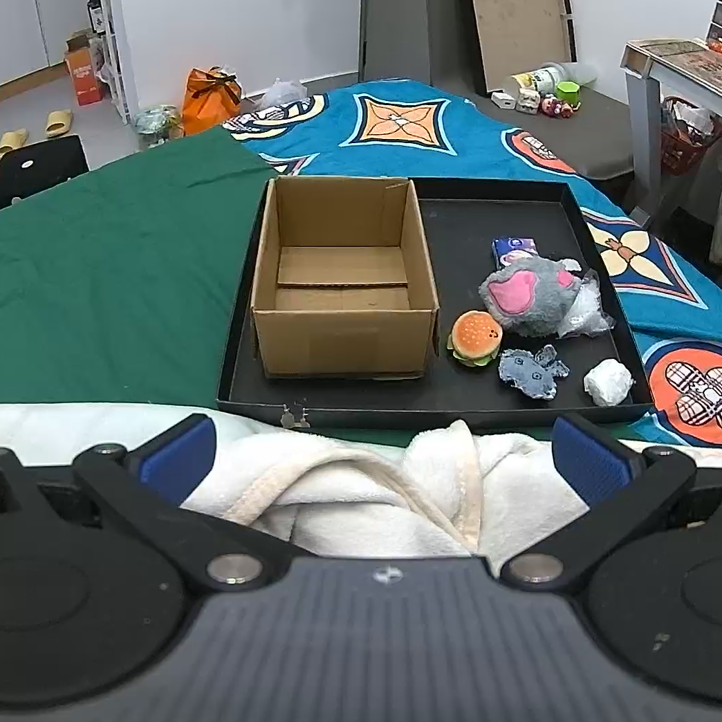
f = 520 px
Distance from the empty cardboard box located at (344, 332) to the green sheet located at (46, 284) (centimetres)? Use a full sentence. As the crow flies, the green sheet to the empty cardboard box is 40.2 cm.
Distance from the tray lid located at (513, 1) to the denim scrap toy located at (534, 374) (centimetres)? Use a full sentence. As the crow flies, the denim scrap toy located at (534, 374) to the tray lid is 88.7 cm.
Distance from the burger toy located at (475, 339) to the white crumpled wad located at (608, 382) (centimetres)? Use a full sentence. As the crow flies, the white crumpled wad to the burger toy located at (475, 339) is 13.0 cm.
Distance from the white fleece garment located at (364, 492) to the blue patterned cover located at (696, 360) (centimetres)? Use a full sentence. As the crow flies, the blue patterned cover to the white fleece garment is 38.9 cm.
